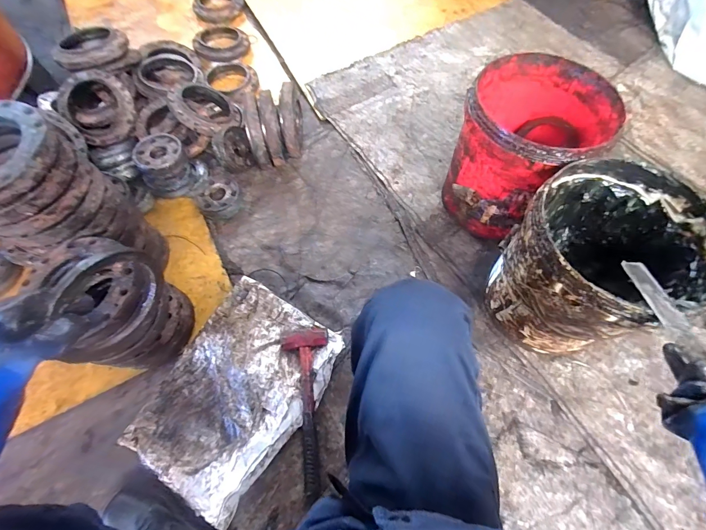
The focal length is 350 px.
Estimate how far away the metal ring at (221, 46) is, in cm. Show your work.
Opposite edges: (192, 44), (250, 44)
Real size ≈ 20.3 cm
Size in the image = 250 − 192 = 58 px
Distance = focal length × real size / size in the image = 350 × 20.3 / 58 = 122.5 cm
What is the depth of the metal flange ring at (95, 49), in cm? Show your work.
Opposite edges: (52, 57), (128, 39)
Real size ≈ 21.3 cm
Size in the image = √((128 − 52)² + (57 − 39)²) = 78 px
Distance = focal length × real size / size in the image = 350 × 21.3 / 78 = 95.6 cm
